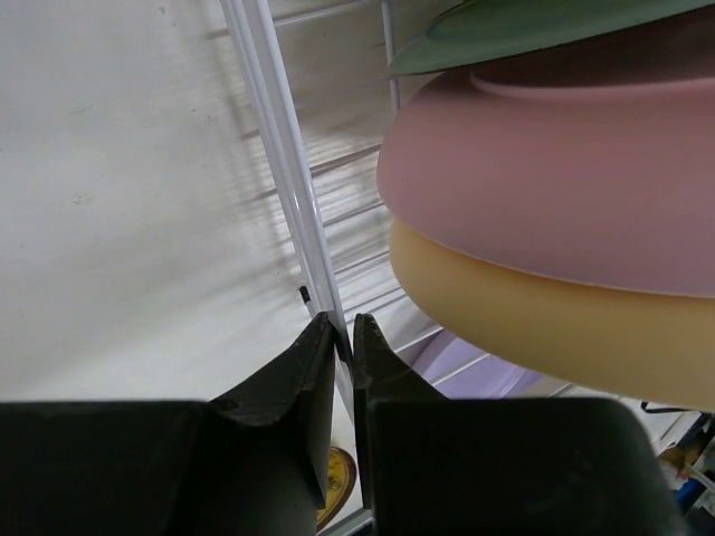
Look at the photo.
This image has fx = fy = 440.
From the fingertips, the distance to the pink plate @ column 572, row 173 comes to 0.084 m.
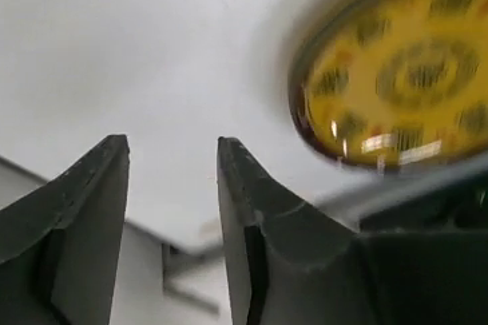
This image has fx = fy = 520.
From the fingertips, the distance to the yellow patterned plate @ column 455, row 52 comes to 0.207 m.
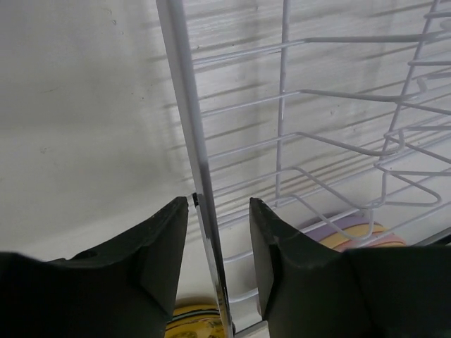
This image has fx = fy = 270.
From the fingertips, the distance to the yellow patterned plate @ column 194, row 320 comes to 0.217 m.
